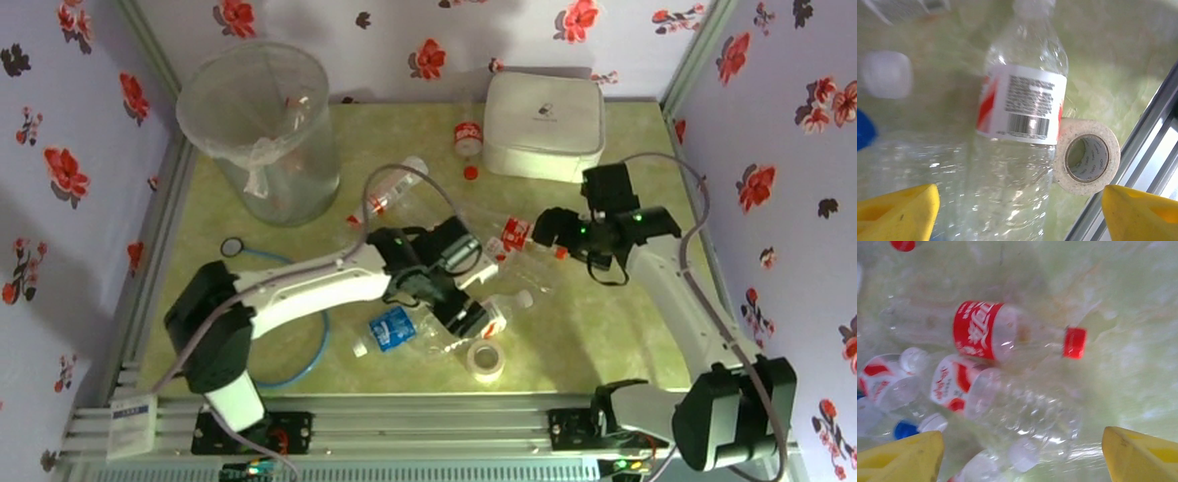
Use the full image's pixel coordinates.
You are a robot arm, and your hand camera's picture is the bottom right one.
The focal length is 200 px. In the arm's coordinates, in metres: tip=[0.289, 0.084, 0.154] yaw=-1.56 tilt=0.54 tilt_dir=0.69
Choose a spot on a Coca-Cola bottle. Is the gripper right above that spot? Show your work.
Coca-Cola bottle: at (980, 331)
Spot straight below the gripper: (1065, 389)
Error right in the picture: about -0.069 m
Error up in the picture: about 0.064 m
Picture right, in the arm's axes = (cos(yaw), sin(yaw)) = (cos(-1.56), sin(-1.56)) = (0.011, -1.000)
Picture up, in the arm's axes = (-sin(yaw), cos(yaw)) = (1.000, 0.011)
Move = error right * picture right + error up * picture up = -0.069 * (0.011, -1.000) + 0.064 * (1.000, 0.011) = (0.063, 0.070) m
New position = tip + move = (0.289, 0.084) + (0.063, 0.070) = (0.352, 0.154) m
Length of the move = sqrt(0.063^2 + 0.070^2) = 0.094 m
Lined up (within 0.02 m)? 0.094 >= 0.02, so no
